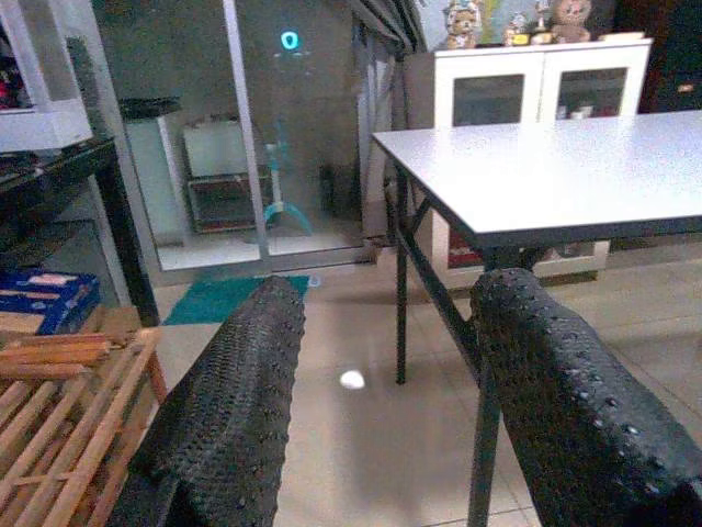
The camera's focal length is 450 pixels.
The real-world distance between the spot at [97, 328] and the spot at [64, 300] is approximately 16.5 centimeters.
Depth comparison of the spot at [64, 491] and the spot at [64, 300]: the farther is the spot at [64, 300].
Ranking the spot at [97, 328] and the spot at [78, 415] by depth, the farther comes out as the spot at [97, 328].
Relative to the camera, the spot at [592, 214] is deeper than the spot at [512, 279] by 36.9 centimeters.
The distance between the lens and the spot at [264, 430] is 6.8 centimeters.
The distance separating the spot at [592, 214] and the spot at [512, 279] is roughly 43.1 centimeters.
